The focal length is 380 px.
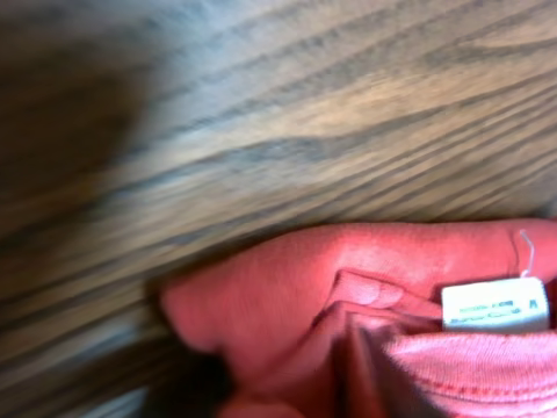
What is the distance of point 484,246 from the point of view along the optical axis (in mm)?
108

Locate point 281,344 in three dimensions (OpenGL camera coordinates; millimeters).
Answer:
(1, -28, -79)

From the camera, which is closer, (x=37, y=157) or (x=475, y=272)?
(x=37, y=157)

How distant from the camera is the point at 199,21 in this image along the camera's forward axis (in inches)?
2.64

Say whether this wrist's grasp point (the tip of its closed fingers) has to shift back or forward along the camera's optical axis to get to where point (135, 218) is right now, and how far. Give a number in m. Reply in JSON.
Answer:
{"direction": "back", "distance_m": 0.021}

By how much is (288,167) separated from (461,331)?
6.6 cm

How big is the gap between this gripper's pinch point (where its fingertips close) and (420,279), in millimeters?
37

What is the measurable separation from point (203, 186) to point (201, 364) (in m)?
0.046

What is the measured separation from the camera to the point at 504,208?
0.135m

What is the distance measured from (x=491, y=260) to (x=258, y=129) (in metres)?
0.080

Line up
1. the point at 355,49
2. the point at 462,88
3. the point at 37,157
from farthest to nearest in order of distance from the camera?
the point at 462,88 → the point at 355,49 → the point at 37,157

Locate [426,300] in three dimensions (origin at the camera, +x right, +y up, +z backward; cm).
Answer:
(4.1, -2.5, -10.1)

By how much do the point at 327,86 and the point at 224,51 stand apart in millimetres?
25

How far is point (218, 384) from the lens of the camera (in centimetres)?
6.5

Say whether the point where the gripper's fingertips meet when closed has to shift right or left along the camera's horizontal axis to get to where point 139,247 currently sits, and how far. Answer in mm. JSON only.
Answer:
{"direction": "left", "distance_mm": 32}

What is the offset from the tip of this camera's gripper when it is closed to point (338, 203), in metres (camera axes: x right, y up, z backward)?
(0.011, 0.035, -0.002)

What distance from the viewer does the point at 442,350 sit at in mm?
97

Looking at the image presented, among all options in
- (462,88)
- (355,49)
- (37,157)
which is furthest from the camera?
(462,88)

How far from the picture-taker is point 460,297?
0.334 ft

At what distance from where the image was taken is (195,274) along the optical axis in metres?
0.083

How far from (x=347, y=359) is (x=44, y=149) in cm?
7.2

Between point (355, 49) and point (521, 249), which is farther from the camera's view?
point (521, 249)

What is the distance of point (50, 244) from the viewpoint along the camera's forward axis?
0.226 ft

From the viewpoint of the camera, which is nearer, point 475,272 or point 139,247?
point 139,247

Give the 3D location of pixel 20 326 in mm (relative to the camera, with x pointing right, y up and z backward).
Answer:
(-48, -22, -71)

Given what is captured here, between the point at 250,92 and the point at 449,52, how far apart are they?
58mm

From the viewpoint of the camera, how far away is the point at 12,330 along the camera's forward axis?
7.1 centimetres
